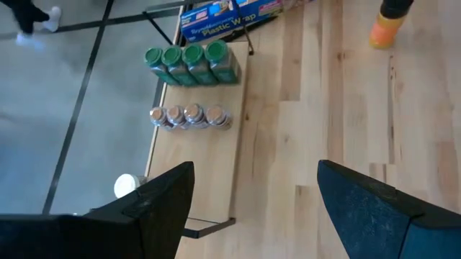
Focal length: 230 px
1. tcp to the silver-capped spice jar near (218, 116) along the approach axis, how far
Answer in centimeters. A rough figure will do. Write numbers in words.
Thirty-four centimetres.
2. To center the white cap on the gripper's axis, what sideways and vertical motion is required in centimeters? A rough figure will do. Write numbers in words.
Left nineteen centimetres / down seventeen centimetres.
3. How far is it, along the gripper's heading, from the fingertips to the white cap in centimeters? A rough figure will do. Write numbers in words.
Twenty-five centimetres.
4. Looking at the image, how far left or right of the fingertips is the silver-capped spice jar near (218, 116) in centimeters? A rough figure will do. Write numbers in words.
Left four centimetres.
